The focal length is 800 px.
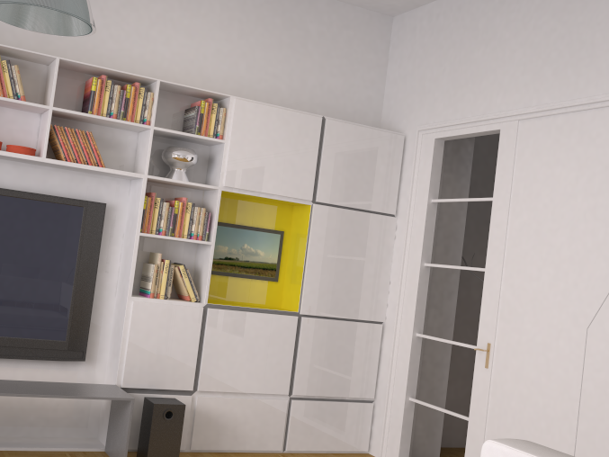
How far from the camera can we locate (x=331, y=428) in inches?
235

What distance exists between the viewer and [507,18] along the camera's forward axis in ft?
17.7

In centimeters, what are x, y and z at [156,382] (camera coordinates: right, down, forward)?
(-99, 103, 531)

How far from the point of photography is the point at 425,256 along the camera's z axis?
5.89 m

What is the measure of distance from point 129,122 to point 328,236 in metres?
1.69

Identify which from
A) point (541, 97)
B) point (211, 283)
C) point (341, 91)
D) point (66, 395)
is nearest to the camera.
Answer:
point (66, 395)

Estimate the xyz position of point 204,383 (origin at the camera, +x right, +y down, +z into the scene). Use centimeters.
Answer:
(-69, 107, 548)

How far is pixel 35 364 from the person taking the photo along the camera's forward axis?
5.23 meters

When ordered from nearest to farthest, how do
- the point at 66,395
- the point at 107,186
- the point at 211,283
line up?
the point at 66,395 → the point at 107,186 → the point at 211,283

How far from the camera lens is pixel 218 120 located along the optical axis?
5.58m

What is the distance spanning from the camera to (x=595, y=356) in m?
4.40

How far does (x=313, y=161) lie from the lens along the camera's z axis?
5854 millimetres

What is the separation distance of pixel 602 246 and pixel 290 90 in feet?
8.96

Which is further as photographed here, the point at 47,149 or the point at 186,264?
the point at 186,264

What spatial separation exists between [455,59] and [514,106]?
79cm

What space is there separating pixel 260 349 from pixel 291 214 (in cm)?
108

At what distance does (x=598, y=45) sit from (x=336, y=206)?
2.16 meters

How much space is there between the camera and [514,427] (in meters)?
4.85

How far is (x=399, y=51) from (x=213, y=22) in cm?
157

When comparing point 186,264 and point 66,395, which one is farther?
point 186,264

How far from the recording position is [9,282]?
16.6 feet

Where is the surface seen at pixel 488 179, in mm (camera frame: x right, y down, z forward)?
(1588, -423, 6937)
